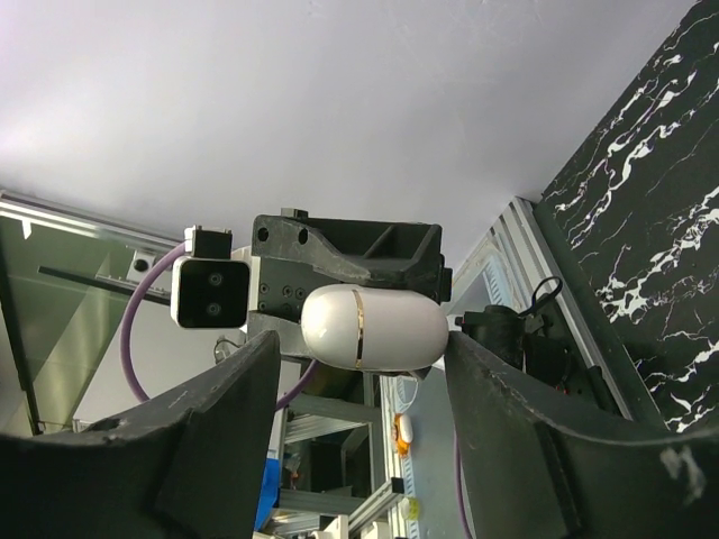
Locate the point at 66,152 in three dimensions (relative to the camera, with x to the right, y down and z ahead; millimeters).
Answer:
(-469, -193, 686)

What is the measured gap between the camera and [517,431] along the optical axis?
2.96 inches

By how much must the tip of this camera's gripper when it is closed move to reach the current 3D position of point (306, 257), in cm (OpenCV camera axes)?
(-2.6, -2.7, 6.0)

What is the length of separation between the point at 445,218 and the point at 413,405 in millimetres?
390

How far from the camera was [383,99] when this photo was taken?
2.048 ft

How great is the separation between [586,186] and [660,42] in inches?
7.42

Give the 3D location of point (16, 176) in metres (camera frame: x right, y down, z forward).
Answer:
(-0.574, -0.161, 0.719)

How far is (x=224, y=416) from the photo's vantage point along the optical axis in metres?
0.091

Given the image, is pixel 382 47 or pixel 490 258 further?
pixel 490 258

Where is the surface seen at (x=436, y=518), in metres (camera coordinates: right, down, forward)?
(0.121, 0.406, 0.726)

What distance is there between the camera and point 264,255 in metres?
0.234

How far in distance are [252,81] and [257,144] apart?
0.097m

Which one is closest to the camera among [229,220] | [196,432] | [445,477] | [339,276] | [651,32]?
[196,432]

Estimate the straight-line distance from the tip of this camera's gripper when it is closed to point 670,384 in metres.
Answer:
0.412

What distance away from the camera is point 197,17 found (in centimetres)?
54.8

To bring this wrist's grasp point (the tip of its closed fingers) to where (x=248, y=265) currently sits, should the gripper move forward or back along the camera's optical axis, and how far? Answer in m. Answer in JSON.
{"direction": "forward", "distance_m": 0.122}

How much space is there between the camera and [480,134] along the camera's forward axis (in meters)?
0.663

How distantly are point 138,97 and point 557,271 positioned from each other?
642mm

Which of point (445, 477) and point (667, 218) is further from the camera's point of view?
point (445, 477)

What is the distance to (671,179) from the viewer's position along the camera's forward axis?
0.474 metres

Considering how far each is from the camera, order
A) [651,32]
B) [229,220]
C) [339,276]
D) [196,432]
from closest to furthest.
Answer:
[196,432] < [339,276] < [651,32] < [229,220]

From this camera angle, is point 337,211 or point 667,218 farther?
point 337,211

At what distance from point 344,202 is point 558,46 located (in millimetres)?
385

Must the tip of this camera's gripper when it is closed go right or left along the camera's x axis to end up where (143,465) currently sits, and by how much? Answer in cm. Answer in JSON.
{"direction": "left", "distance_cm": 2.8}

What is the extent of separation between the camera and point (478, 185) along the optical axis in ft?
2.392

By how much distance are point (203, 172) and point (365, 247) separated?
1.890 feet

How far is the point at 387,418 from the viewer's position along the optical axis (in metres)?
1.016
